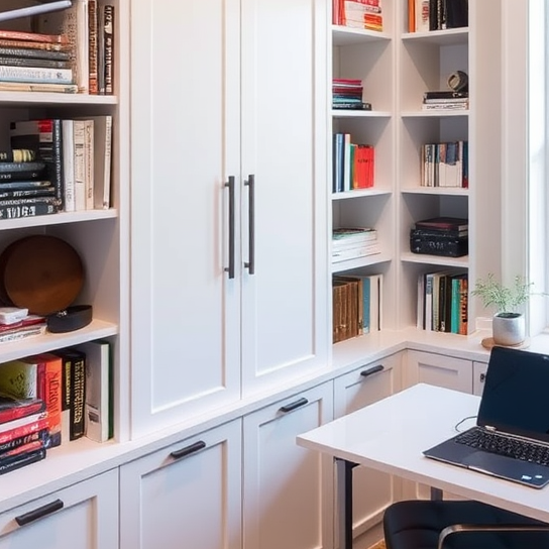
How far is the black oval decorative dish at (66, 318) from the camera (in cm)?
227.5
